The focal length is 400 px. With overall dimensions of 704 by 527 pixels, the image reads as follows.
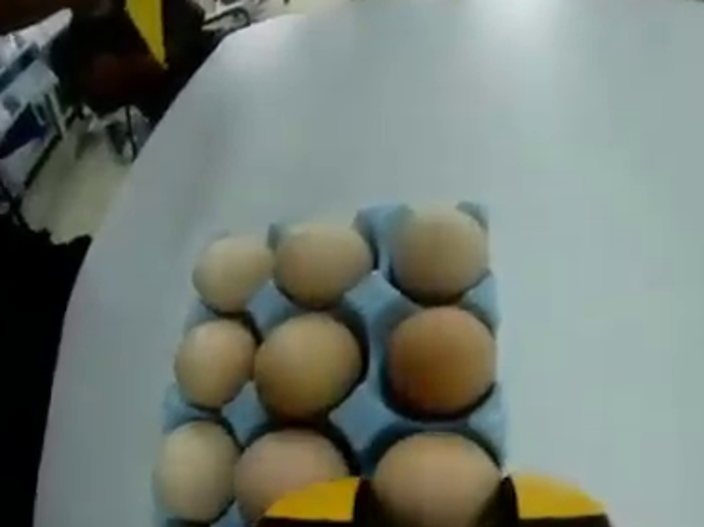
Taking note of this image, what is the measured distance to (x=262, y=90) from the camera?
302 mm

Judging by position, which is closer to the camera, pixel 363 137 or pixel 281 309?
pixel 281 309

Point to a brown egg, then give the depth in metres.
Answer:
(433,480), 0.091 metres

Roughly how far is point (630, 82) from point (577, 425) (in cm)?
31.3

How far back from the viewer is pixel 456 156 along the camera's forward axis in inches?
9.93

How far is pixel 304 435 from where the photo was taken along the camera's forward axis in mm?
120

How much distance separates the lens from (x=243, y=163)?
0.269m

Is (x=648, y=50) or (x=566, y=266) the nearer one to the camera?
(x=566, y=266)

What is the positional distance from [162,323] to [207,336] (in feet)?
0.346

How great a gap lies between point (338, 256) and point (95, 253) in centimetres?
22.7

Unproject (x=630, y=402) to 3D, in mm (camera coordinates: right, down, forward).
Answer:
(153, 78, 173)

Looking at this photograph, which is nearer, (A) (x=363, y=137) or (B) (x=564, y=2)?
(A) (x=363, y=137)

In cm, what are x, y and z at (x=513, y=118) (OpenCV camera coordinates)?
(11.4, -11.0, 26.3)

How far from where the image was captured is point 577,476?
162mm

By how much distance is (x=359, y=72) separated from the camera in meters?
0.298

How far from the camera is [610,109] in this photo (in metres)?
0.263

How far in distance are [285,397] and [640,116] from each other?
0.341m

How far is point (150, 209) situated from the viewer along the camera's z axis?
266 millimetres
